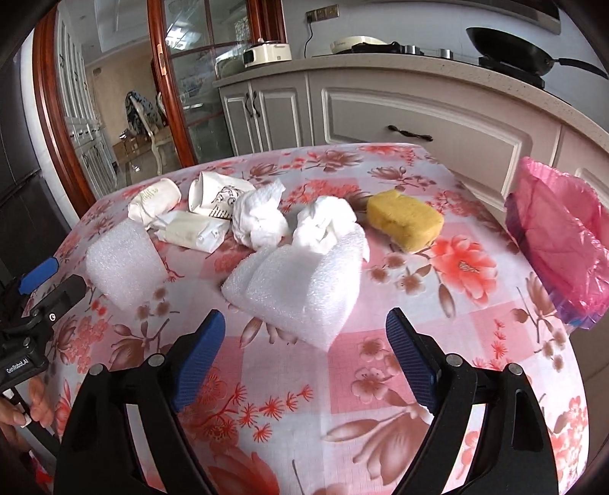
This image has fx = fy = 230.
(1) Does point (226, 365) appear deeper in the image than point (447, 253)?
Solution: no
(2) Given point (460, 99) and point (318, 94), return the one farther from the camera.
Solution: point (318, 94)
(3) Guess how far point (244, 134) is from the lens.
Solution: 1128 millimetres
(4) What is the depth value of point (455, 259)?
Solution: 187 millimetres
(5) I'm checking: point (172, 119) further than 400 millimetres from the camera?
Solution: yes
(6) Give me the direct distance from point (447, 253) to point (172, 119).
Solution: 1487 millimetres
